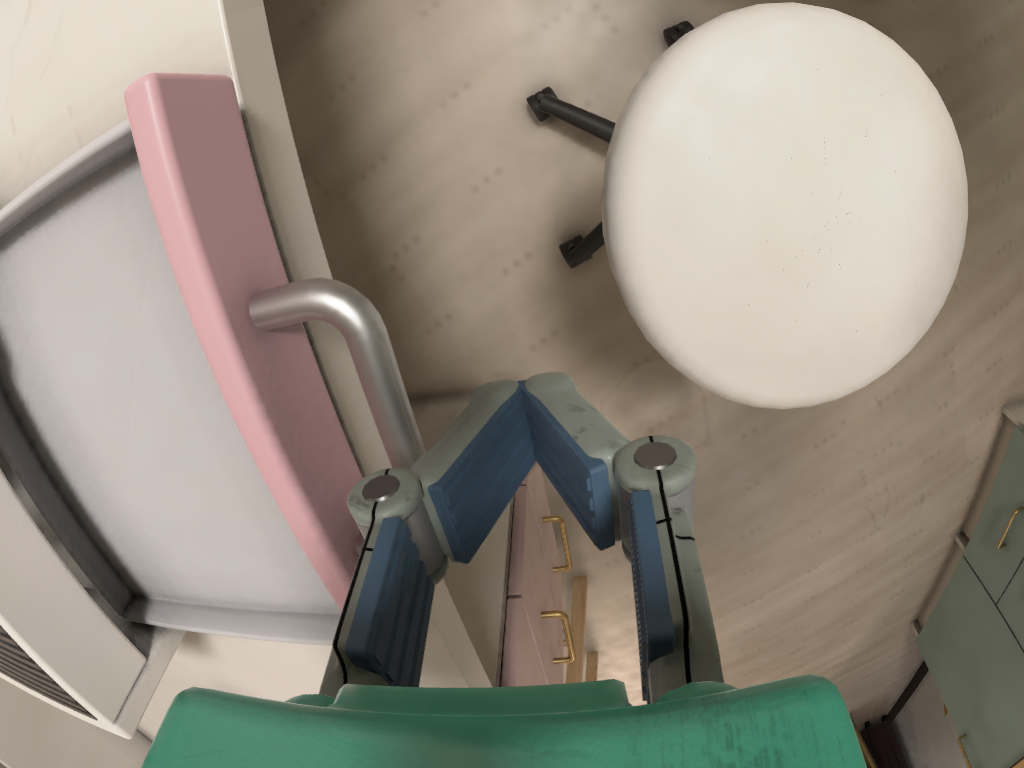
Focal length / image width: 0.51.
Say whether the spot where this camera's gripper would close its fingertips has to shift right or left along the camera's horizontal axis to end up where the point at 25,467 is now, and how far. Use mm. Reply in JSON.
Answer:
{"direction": "left", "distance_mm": 232}

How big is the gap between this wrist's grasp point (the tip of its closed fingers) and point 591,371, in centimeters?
89.2

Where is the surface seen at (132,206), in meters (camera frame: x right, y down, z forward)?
(-0.113, -0.053, 0.119)

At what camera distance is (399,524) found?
0.291 ft

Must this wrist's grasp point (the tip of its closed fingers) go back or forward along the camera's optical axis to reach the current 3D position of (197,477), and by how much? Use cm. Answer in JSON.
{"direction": "forward", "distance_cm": 4.1}

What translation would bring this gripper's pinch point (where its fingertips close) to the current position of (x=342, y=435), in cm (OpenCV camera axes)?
(-5.6, 0.4, 2.7)

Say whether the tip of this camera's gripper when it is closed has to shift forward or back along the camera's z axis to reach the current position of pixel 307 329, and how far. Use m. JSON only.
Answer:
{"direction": "forward", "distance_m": 0.030}

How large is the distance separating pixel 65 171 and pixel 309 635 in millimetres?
193

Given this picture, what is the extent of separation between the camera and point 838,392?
0.38 meters

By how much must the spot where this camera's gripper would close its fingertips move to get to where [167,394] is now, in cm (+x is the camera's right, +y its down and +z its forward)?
(-12.2, -0.8, 2.3)

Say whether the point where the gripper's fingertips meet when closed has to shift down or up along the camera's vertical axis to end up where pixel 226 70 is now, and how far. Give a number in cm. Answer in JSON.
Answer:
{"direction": "up", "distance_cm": 10.4}

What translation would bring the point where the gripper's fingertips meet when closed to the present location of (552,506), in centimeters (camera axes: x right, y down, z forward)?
(9.0, 27.2, 105.0)

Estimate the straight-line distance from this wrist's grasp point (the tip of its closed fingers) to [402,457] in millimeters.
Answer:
33

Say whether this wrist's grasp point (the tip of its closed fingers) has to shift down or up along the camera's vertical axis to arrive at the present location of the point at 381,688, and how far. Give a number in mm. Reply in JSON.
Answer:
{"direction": "down", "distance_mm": 21}

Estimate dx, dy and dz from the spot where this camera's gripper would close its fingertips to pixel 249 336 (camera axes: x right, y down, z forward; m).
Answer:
(-0.066, -0.023, -0.015)

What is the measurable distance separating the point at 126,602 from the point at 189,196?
24.4cm

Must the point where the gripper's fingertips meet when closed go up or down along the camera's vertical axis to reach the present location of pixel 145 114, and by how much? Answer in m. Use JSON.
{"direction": "up", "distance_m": 0.068}

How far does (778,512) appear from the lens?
1165 millimetres

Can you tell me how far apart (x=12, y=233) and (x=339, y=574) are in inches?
6.90

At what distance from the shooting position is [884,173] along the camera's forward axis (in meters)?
0.29
